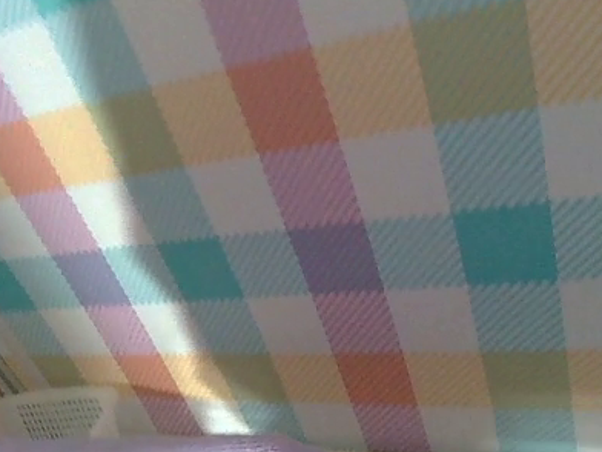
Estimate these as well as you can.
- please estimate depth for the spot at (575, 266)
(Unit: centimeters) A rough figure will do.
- 55 centimeters
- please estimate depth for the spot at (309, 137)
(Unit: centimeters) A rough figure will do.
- 57 centimeters
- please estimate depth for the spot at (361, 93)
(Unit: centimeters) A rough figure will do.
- 53 centimeters
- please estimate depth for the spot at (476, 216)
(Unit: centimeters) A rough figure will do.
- 56 centimeters
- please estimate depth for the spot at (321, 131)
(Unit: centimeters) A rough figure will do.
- 56 centimeters
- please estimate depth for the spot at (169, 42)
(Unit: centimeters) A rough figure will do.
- 57 centimeters
